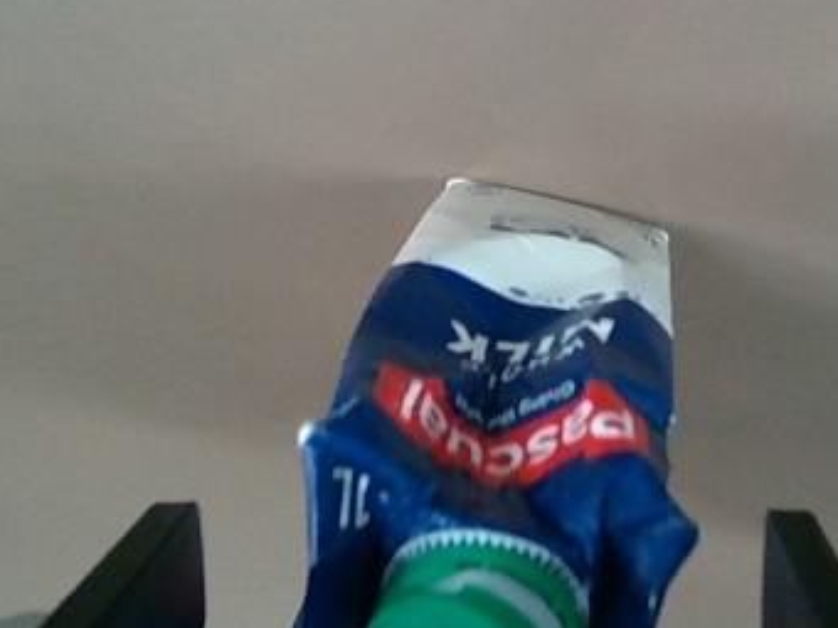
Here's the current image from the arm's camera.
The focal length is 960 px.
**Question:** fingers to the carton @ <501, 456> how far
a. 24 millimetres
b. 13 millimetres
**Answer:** b.

